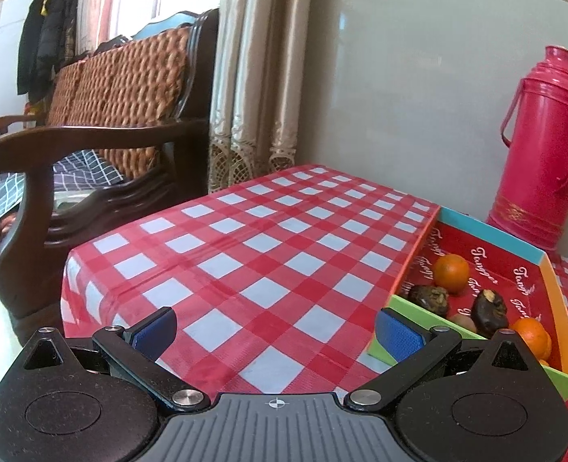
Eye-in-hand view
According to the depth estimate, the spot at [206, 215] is 380 mm from the camera.
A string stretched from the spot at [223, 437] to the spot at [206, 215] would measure 349 mm.
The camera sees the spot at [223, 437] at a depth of 47 mm.
